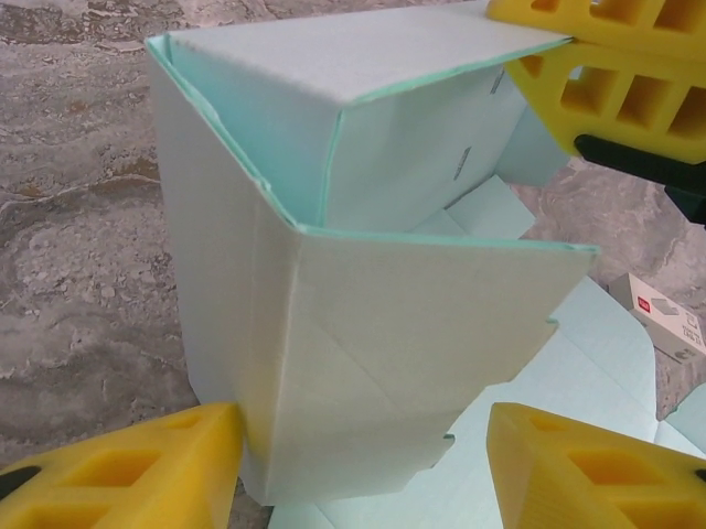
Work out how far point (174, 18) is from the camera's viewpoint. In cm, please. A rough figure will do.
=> 24 centimetres.
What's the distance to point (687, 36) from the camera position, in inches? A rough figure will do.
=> 3 inches.
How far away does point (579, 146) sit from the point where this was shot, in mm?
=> 107 millimetres.
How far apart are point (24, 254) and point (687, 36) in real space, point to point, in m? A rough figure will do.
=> 0.18 metres.
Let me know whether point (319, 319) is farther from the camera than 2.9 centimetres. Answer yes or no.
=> Yes.
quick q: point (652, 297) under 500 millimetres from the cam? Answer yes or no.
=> Yes.
